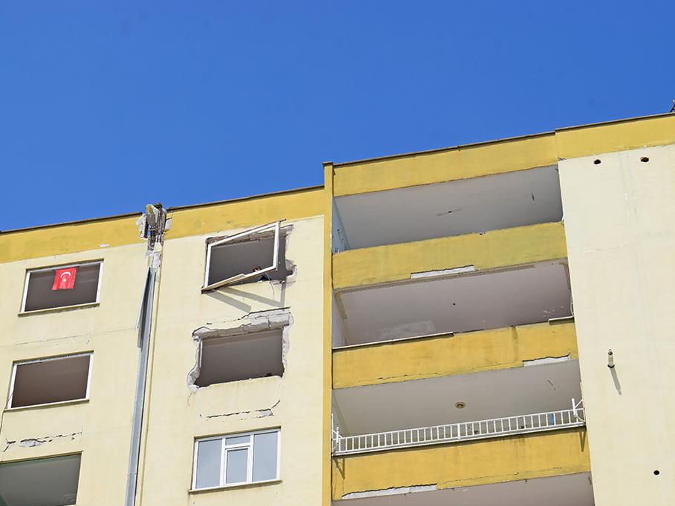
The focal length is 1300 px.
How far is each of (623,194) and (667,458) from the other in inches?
298

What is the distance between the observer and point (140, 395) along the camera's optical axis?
32856 mm

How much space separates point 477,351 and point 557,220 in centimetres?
650

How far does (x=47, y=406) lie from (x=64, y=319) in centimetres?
271

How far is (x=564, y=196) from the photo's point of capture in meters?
33.5

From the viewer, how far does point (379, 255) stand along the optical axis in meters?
34.1

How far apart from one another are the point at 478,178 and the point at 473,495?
9.11 m

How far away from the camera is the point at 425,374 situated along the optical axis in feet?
104

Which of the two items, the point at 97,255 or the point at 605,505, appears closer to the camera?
the point at 605,505

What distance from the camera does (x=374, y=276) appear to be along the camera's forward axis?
3379 centimetres

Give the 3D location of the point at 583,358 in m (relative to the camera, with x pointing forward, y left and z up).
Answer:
(30.69, -5.80, -2.49)

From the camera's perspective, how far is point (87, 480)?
31.9 metres

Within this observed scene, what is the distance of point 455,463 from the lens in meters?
30.0

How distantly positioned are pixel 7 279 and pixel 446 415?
42.0 feet

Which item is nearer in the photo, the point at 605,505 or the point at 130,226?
the point at 605,505

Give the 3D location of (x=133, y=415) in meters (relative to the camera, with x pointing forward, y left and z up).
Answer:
(32.54, 5.11, -4.06)

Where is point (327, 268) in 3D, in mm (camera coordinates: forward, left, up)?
(34187, 275, -413)

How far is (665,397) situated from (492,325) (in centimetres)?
681

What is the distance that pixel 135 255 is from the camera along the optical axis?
118 feet

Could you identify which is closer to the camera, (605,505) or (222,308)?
(605,505)

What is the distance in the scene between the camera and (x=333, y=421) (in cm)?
3166
